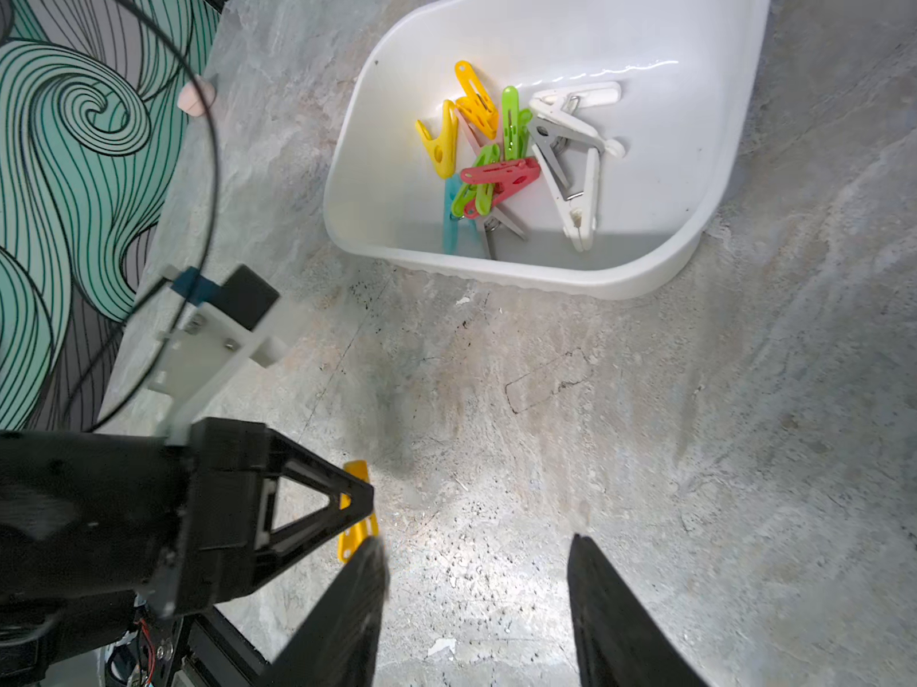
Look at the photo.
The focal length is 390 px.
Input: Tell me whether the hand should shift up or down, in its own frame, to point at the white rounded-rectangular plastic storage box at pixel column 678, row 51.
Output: Up.
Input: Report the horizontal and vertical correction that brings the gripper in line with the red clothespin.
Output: Right: 2.8 centimeters, then up: 6.4 centimeters.
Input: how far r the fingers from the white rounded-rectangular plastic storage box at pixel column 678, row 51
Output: 26.7 centimeters.
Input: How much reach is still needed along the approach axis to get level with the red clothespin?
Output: 21.1 centimeters.
